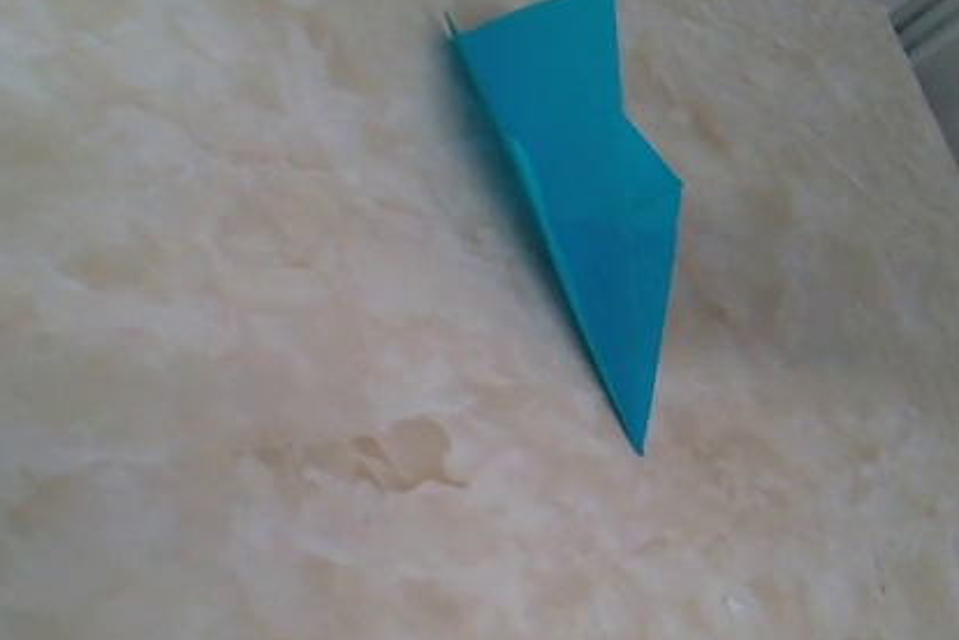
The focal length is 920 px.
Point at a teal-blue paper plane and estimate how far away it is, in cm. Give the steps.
Position in the image: (545, 61)
Opposite edges: (530, 6), (655, 373)
Size in the image = √((655 - 530)² + (373 - 6)²) = 388 px
Real size ≈ 16.3 cm
Depth = focal length · real size / size in the image = 920 · 16.3 / 388 = 38.6 cm
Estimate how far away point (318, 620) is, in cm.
27.0
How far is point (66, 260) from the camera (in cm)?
27.0
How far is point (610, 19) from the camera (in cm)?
37.6
